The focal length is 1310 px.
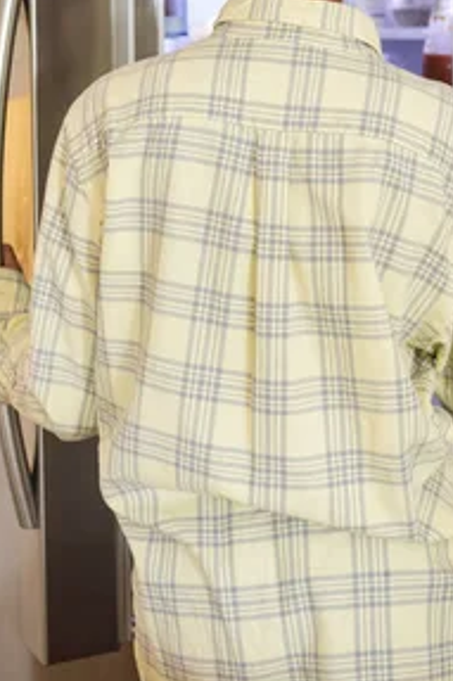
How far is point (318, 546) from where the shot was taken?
1.14 metres

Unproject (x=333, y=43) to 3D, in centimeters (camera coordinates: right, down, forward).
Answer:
(9, -25, 107)

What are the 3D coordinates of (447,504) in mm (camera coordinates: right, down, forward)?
(197, 145, 1182)

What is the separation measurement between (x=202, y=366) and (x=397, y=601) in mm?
272

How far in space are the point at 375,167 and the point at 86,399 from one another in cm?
36

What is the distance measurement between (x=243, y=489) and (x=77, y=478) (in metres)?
0.71

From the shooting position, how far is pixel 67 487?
5.83 ft

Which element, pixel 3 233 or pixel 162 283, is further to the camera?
pixel 3 233

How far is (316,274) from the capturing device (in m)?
1.07

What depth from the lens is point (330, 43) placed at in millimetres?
1069

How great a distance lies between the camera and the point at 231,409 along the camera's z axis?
3.59ft

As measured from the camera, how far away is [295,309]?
1070 millimetres

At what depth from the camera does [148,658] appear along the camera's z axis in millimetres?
1252

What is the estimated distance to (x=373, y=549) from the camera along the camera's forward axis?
1.14 meters

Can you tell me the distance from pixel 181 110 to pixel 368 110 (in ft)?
0.51

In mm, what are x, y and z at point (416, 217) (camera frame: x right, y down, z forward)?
(154, -100, 1054)

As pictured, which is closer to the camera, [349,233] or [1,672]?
[349,233]

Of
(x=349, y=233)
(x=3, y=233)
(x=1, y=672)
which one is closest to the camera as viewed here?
(x=349, y=233)

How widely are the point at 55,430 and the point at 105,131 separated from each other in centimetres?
29

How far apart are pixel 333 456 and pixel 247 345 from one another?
116mm

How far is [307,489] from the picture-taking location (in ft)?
3.59

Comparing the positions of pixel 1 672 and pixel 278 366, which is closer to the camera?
pixel 278 366

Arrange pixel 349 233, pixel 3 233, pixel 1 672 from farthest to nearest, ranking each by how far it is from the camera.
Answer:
pixel 1 672
pixel 3 233
pixel 349 233
